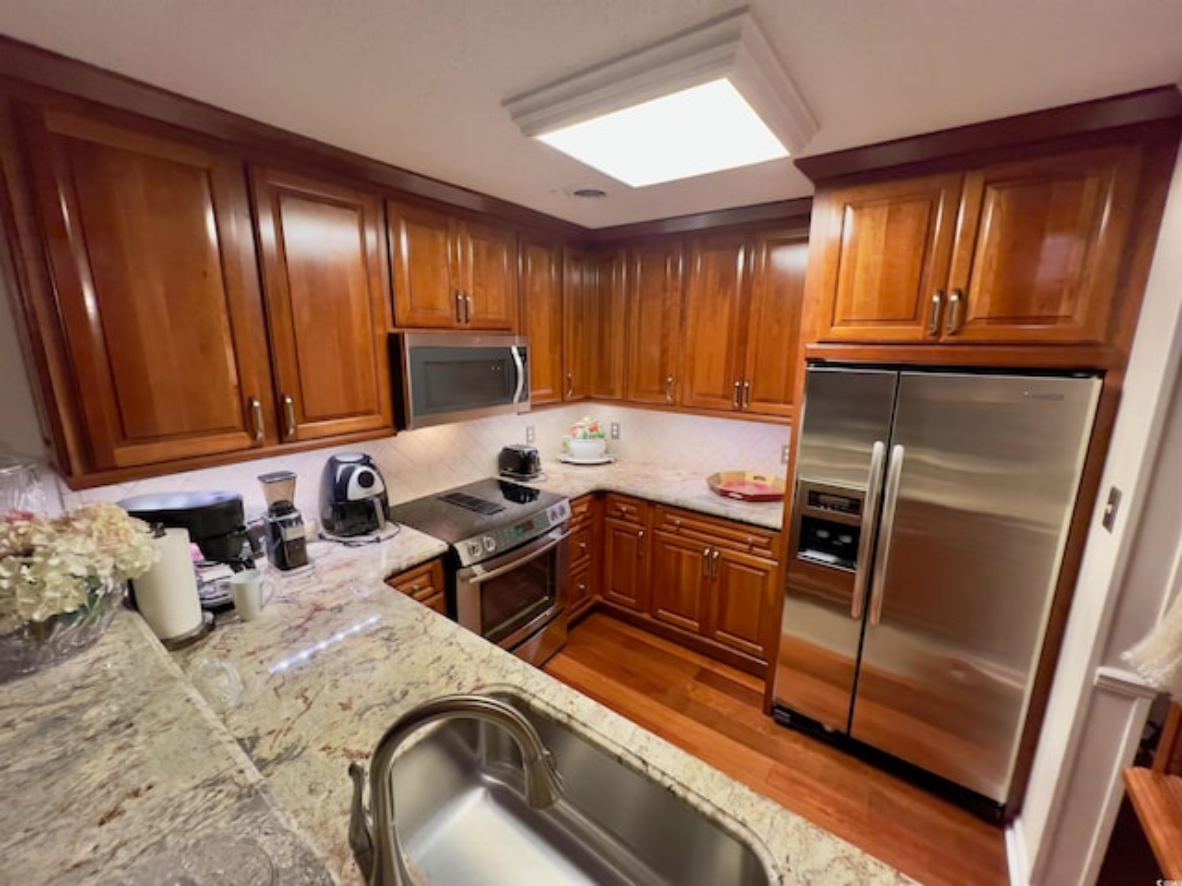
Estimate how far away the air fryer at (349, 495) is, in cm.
196.0
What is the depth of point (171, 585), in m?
1.189
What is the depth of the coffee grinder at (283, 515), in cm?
165.6
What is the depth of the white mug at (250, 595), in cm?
135.7
